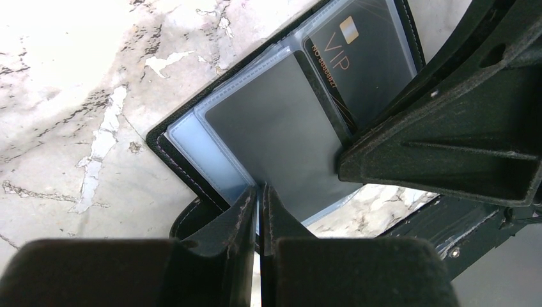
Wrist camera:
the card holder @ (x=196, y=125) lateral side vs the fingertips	Left
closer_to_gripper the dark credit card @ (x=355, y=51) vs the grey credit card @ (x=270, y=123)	The grey credit card
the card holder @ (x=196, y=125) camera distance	12.9 cm
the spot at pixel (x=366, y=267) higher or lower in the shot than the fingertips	Lower
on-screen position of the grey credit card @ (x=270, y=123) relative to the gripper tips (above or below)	Above
